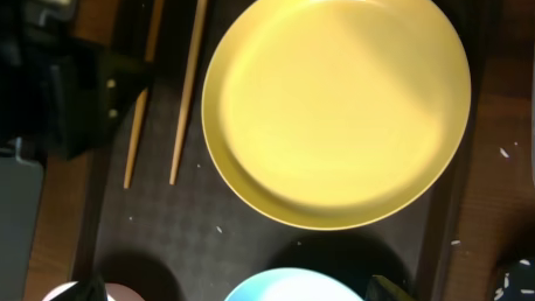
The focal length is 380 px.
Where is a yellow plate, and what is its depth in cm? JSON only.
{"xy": [337, 85], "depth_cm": 27.9}
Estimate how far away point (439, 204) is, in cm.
25.1
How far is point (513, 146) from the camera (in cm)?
23.9
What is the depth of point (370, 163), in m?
0.267
